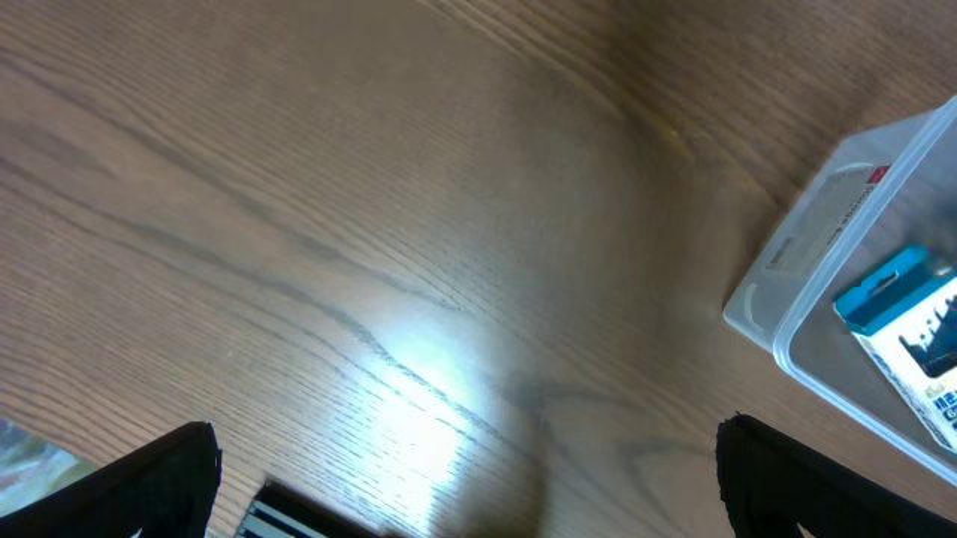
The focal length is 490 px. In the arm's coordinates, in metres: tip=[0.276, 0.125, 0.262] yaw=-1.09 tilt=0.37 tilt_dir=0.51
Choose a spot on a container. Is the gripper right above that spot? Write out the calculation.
Container: pixel (872, 208)
Going straight down, the gripper lands at: (484, 282)
Error right in the image ≈ 0.209 m
Error up in the image ≈ 0.055 m
Image right, in the arm's axes = (cos(yaw), sin(yaw)) = (cos(-1.09), sin(-1.09)) = (0.462, -0.887)
Image up, in the arm's axes = (-sin(yaw), cos(yaw)) = (0.887, 0.462)
Move = error right × image right + error up × image up = 0.209 × (0.462, -0.887) + 0.055 × (0.887, 0.462) = (0.145, -0.160) m
Target = tip + move = (0.276, 0.125) + (0.145, -0.160) = (0.421, -0.035) m
Distance to move = √(0.145² + (-0.160)²) = 0.216 m
Lined up (within 0.02 m)? 0.216 ≥ 0.02, so no
